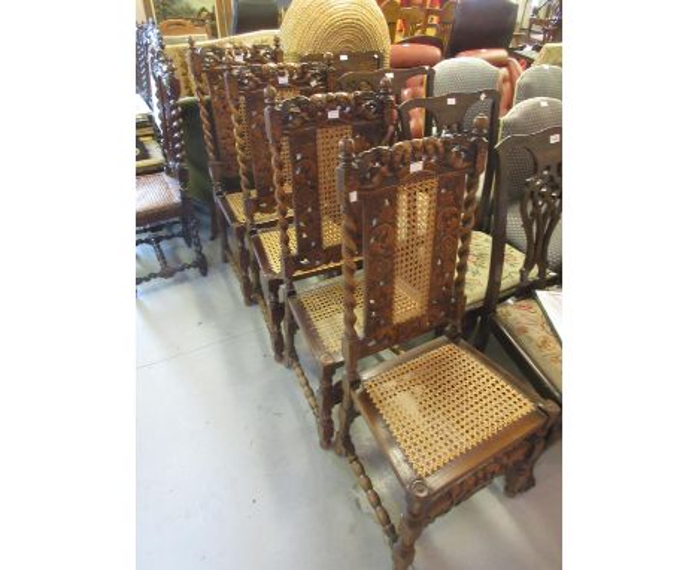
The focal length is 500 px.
**Say the depth of the cane seat panel near <445, 405>. [feet] No need to be exact. Don't use digits.**
four feet

**Does the cane seat panel near <445, 405> measure less than 0.78 feet from side to side? Return a boolean.**
false

